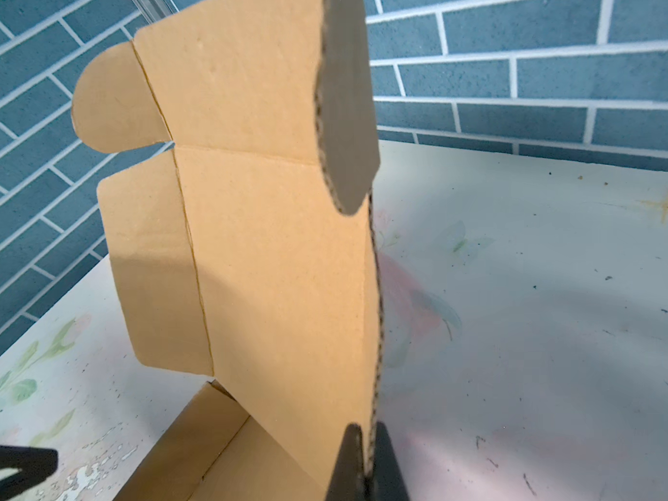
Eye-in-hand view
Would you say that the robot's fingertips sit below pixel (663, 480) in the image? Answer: No
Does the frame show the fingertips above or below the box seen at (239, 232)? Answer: Below
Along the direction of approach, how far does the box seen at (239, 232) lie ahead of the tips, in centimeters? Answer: About 8.8 centimeters
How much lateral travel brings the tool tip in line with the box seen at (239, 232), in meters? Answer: Left: 0.059 meters
